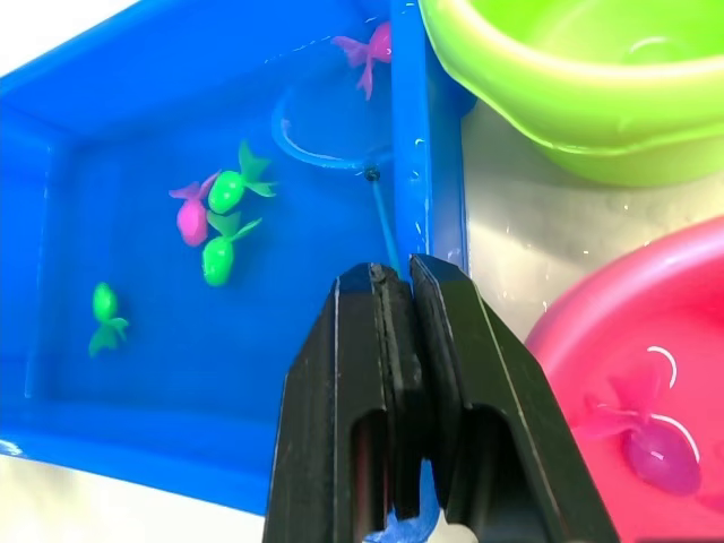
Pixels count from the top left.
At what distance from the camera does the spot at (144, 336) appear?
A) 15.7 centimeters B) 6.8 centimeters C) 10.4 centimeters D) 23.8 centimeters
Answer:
D
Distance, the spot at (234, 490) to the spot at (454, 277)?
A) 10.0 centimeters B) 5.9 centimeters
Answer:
A
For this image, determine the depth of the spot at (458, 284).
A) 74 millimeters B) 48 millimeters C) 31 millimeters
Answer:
A
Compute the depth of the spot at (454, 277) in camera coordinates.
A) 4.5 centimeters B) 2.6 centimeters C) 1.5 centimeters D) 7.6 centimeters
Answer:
D
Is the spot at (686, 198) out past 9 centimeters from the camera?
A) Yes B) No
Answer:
A
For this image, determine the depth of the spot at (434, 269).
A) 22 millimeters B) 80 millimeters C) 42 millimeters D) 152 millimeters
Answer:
B
